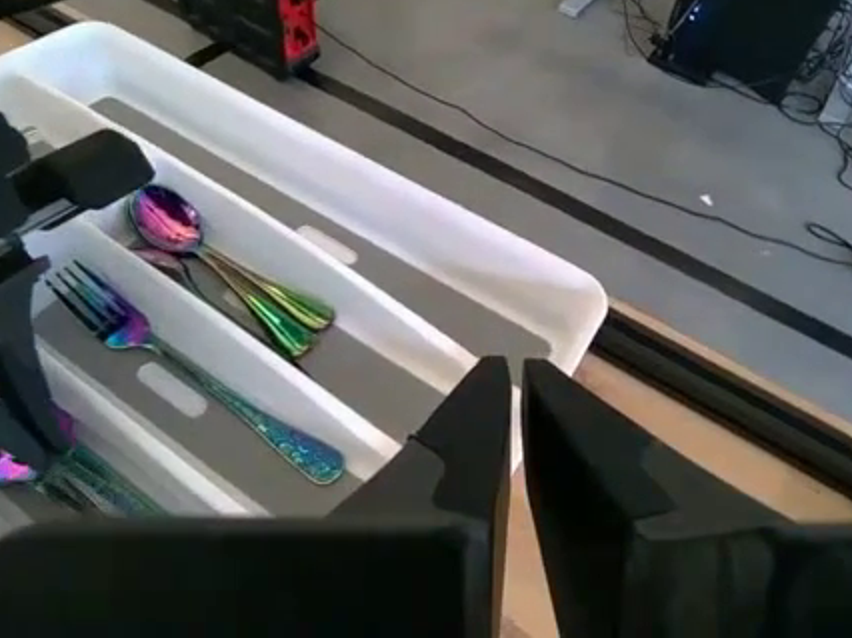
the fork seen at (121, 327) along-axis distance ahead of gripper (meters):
0.202
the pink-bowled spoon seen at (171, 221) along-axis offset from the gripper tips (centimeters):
25.2
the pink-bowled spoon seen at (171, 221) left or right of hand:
left
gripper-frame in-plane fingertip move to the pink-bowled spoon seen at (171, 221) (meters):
left 0.169 and down 0.042
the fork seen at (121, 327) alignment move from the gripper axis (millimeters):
left 180 and down 83
